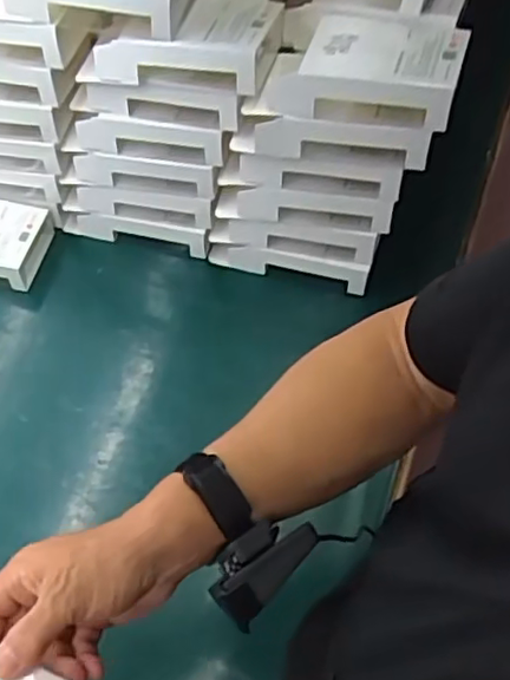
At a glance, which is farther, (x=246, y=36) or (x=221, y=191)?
(x=221, y=191)

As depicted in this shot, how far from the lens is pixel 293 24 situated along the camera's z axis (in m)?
0.744

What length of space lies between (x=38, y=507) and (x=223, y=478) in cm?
34.3

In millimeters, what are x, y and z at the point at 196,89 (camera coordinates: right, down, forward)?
(-61, -238, 719)

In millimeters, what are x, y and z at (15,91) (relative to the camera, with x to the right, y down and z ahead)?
(-252, -255, 753)

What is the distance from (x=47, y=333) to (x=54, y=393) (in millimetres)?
88

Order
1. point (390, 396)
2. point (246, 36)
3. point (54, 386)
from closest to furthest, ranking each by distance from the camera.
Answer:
1. point (390, 396)
2. point (246, 36)
3. point (54, 386)

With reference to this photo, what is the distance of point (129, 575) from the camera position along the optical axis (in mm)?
394

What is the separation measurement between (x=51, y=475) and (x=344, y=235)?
407mm

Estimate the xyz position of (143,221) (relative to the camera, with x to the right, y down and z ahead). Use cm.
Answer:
(-13.5, -13.6, 84.9)

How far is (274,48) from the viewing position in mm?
754

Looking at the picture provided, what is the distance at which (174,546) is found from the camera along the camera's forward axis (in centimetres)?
41.4

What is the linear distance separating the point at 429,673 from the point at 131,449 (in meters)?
0.462

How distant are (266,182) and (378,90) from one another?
0.481ft

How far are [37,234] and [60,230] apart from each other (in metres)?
0.050

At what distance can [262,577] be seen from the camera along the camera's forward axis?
426 millimetres

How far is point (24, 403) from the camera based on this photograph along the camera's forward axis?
0.746m

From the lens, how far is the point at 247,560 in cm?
41.9

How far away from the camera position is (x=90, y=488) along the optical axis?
70.0 centimetres

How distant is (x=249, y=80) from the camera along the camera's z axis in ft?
2.292

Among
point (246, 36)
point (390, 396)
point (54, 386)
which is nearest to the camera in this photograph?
point (390, 396)

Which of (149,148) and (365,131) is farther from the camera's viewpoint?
(149,148)
